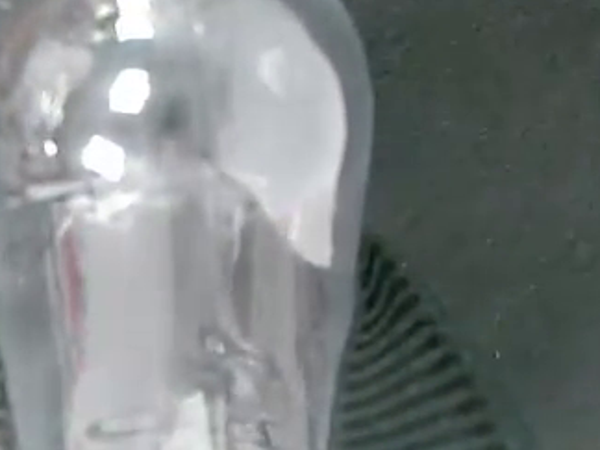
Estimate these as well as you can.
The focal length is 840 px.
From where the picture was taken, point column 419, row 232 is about 21 cm away.
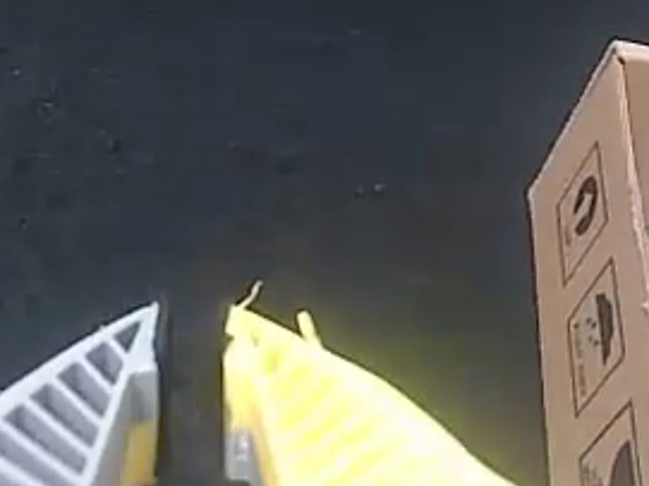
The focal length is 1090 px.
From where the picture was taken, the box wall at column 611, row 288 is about 21 cm away.
